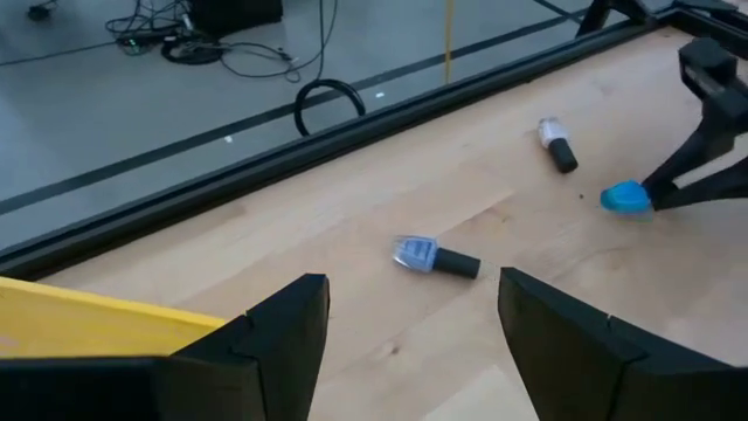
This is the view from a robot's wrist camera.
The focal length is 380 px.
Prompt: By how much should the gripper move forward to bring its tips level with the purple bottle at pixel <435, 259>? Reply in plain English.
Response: The approach-axis offset between the TCP and the purple bottle at pixel <435, 259> is 14.3 cm.

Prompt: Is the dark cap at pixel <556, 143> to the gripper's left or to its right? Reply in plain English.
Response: Measured against the claw, the dark cap at pixel <556, 143> lies right.

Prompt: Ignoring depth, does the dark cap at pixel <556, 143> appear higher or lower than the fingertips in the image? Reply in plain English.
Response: The dark cap at pixel <556, 143> is higher in the image.

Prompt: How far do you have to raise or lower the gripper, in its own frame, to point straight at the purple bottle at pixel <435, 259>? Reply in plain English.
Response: The TCP, moving up or down in the gripper's own frame to center on the purple bottle at pixel <435, 259>, needs to go 6.5 cm down.

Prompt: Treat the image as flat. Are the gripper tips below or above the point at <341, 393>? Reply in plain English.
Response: In the image, the gripper tips are above the point at <341, 393>.

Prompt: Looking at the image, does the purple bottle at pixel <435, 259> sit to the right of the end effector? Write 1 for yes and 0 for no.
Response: 1

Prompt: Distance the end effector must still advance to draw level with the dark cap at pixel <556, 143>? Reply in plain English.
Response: Ignoring sideways offset, the dark cap at pixel <556, 143> is ahead of the fingertips along the tool axis by 24.8 cm.

